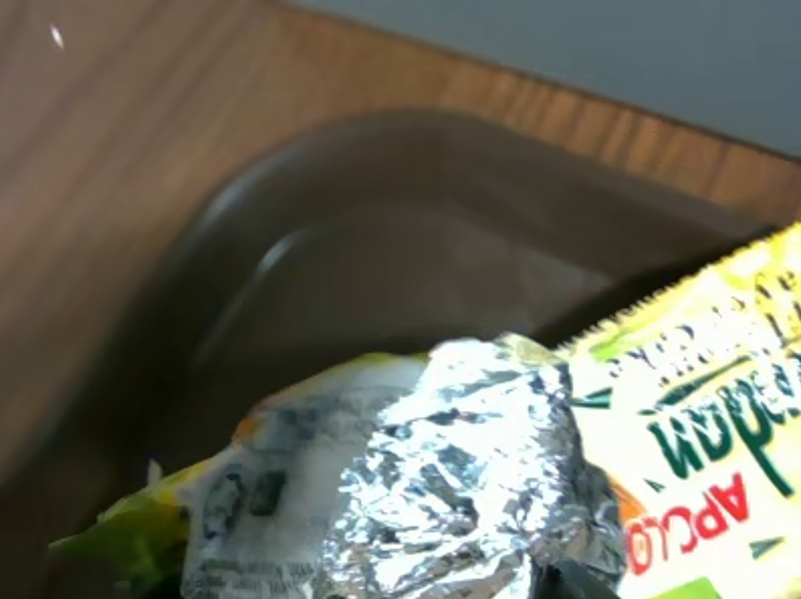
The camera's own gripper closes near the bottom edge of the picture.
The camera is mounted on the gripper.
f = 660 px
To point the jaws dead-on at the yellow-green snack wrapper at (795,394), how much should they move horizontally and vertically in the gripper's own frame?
You'd go 2.7 in to the right and 0.9 in up.
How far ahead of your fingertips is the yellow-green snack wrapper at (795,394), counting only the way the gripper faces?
I'd say 0.8 in.
